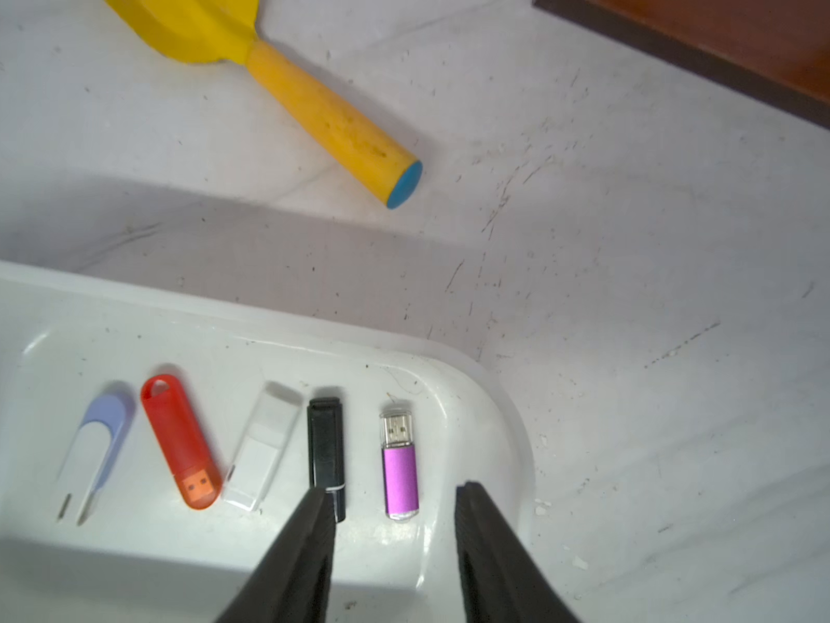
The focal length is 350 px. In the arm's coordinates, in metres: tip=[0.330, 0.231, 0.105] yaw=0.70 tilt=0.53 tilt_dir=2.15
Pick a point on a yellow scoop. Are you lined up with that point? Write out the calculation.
Yellow scoop: pixel (196, 31)
Spot straight below the gripper: (382, 421)
Error right in the picture ≈ -0.097 m
Error up in the picture ≈ 0.185 m
Picture right, in the arm's axes = (cos(yaw), sin(yaw)) = (cos(0.70), sin(0.70)) = (0.765, 0.644)
Picture up, in the arm's axes = (-sin(yaw), cos(yaw)) = (-0.644, 0.765)
Move = error right * picture right + error up * picture up = -0.097 * (0.765, 0.644) + 0.185 * (-0.644, 0.765) = (-0.193, 0.079) m
Target = tip + move = (0.330, 0.231) + (-0.193, 0.079) = (0.137, 0.310) m
Distance to move = sqrt((-0.193)^2 + 0.079^2) = 0.209 m
Lined up (within 0.02 m)? 0.209 >= 0.02, so no
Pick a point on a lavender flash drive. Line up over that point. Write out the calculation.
Lavender flash drive: pixel (397, 418)
Spot straight below the gripper: (382, 421)
Error right in the picture ≈ 0.008 m
Error up in the picture ≈ 0.001 m
Picture right, in the arm's axes = (cos(yaw), sin(yaw)) = (cos(0.70), sin(0.70)) = (0.765, 0.644)
Picture up, in the arm's axes = (-sin(yaw), cos(yaw)) = (-0.644, 0.765)
Move = error right * picture right + error up * picture up = 0.008 * (0.765, 0.644) + 0.001 * (-0.644, 0.765) = (0.005, 0.006) m
Target = tip + move = (0.330, 0.231) + (0.005, 0.006) = (0.335, 0.237) m
Distance to move = sqrt(0.005^2 + 0.006^2) = 0.008 m
Lined up already (within 0.02 m)? 0.008 < 0.02, so yes
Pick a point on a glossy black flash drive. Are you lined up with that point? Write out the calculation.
Glossy black flash drive: pixel (324, 414)
Spot straight below the gripper: (382, 421)
Error right in the picture ≈ -0.029 m
Error up in the picture ≈ 0.005 m
Picture right, in the arm's axes = (cos(yaw), sin(yaw)) = (cos(0.70), sin(0.70)) = (0.765, 0.644)
Picture up, in the arm's axes = (-sin(yaw), cos(yaw)) = (-0.644, 0.765)
Move = error right * picture right + error up * picture up = -0.029 * (0.765, 0.644) + 0.005 * (-0.644, 0.765) = (-0.025, -0.015) m
Target = tip + move = (0.330, 0.231) + (-0.025, -0.015) = (0.305, 0.216) m
Distance to move = sqrt((-0.025)^2 + (-0.015)^2) = 0.029 m
Lined up (within 0.02 m)? 0.029 >= 0.02, so no
